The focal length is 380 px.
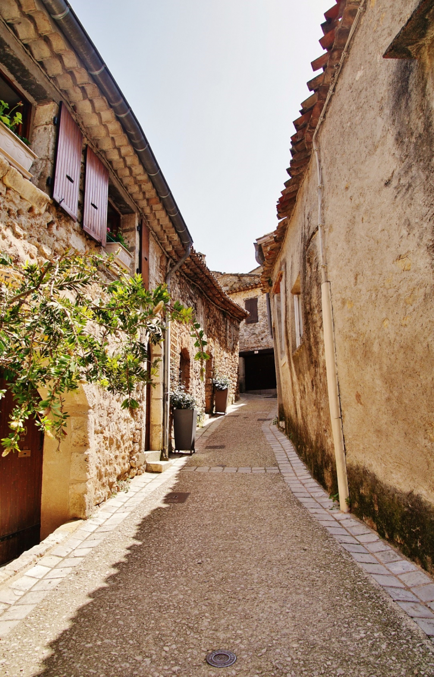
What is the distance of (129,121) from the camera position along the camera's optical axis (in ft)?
15.4

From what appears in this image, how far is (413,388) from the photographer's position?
8.43 ft

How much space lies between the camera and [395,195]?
2.75m

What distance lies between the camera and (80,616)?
2.35 m

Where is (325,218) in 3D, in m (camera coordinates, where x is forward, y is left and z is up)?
(4.19, -1.20, 1.32)

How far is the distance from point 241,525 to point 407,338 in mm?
2348

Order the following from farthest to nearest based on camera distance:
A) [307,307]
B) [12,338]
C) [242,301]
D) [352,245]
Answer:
[242,301]
[307,307]
[352,245]
[12,338]

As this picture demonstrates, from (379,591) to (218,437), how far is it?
6340 mm

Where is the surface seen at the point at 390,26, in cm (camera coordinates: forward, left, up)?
(277, -127, 228)

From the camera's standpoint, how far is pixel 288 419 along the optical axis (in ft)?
27.0

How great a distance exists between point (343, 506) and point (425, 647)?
1.97 meters

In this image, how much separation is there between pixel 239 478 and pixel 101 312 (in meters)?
3.69

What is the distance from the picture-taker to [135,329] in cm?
242

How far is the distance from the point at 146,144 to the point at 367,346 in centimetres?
394

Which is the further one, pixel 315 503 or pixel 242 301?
pixel 242 301

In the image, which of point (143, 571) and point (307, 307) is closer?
point (143, 571)

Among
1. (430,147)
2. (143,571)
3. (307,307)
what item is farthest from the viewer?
(307,307)

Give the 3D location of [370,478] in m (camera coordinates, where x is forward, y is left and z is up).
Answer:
(3.31, -1.34, -1.22)

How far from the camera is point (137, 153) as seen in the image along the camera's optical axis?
17.1 ft

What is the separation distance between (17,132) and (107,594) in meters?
4.42

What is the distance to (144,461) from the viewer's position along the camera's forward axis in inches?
239

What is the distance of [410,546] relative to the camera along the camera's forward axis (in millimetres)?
2662

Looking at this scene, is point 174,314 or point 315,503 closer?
point 174,314
